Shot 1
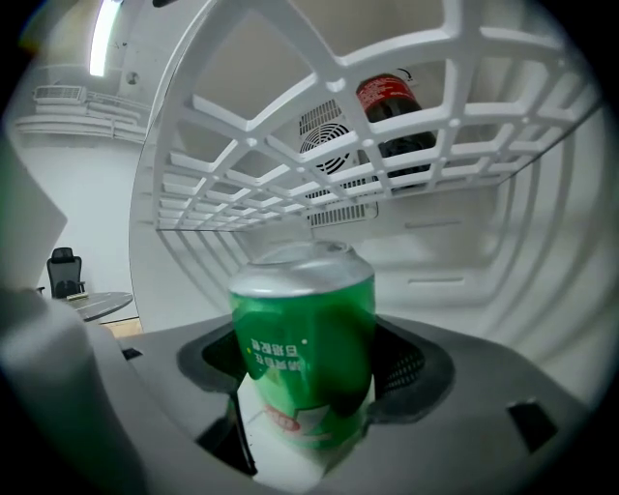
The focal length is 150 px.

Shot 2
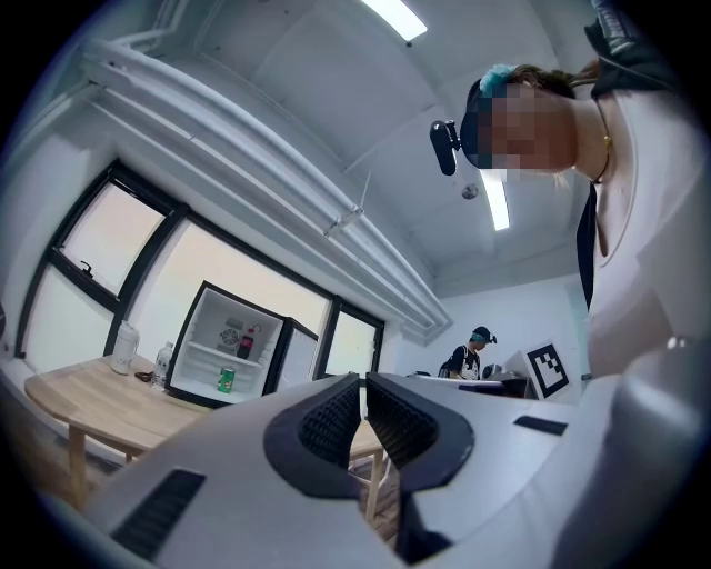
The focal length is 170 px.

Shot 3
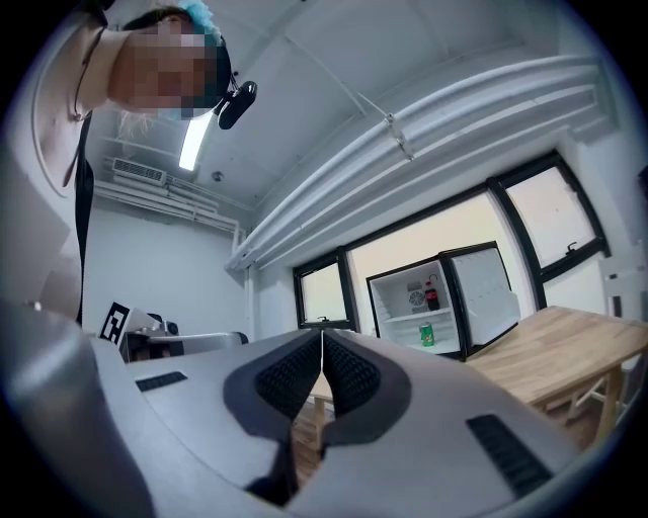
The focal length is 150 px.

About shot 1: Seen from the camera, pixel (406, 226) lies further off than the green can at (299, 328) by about 4 inches.
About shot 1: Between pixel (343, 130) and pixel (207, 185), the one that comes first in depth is pixel (207, 185).
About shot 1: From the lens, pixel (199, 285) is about 7 inches away.
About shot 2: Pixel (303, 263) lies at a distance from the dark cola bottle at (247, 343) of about 32 inches.
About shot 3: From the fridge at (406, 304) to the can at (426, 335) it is 9 inches.
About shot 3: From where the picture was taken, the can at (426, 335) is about 25 inches away.
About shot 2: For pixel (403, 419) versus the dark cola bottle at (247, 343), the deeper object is the dark cola bottle at (247, 343).
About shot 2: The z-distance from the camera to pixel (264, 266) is 56 inches.
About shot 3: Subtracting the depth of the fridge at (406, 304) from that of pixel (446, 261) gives -12 inches.
